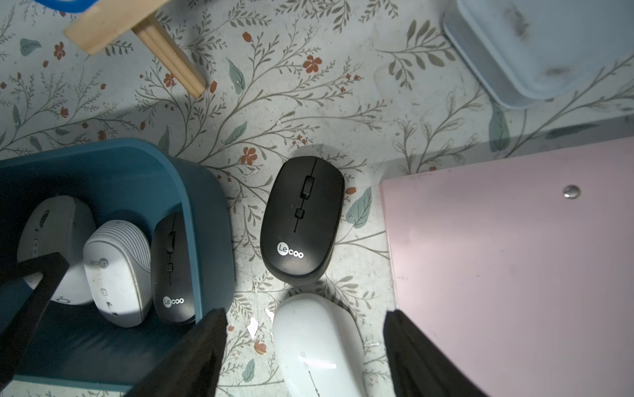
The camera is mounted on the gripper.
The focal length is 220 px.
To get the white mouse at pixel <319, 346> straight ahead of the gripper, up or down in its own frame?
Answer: down
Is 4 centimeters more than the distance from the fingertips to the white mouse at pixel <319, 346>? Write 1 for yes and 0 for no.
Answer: 0
